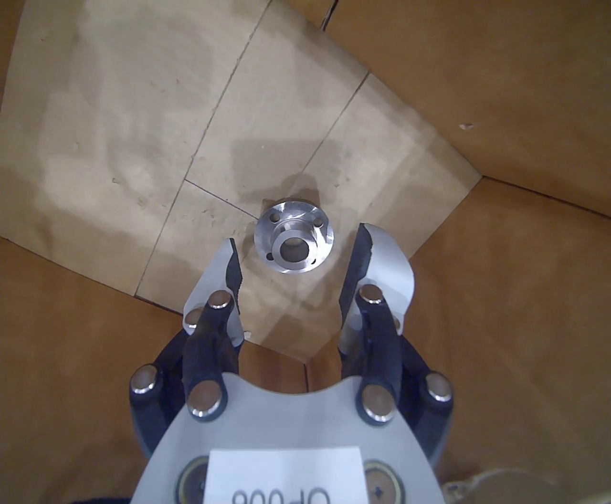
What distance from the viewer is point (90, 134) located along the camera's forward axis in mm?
129

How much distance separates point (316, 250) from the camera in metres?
0.153

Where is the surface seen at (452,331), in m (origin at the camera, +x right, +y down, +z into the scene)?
(0.091, 0.053, 0.127)

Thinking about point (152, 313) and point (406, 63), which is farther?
point (152, 313)

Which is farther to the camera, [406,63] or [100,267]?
[100,267]

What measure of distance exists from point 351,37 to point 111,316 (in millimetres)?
225

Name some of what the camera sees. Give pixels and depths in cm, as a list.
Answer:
- round metal flange (287, 213): 14.9 cm

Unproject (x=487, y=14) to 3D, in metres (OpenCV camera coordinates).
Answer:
(0.049, -0.058, 0.050)

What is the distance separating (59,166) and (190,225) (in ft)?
0.280

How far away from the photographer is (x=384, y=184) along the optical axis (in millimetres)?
153

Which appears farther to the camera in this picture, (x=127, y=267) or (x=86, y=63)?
(x=127, y=267)

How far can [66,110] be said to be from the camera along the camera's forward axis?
0.122 metres

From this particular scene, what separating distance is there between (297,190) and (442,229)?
11.3 cm

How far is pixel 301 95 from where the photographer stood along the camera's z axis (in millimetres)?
128

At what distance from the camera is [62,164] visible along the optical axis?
13.5 cm

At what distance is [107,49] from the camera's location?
111 millimetres

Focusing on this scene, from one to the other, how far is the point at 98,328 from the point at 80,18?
181mm

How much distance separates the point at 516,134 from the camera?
0.283ft
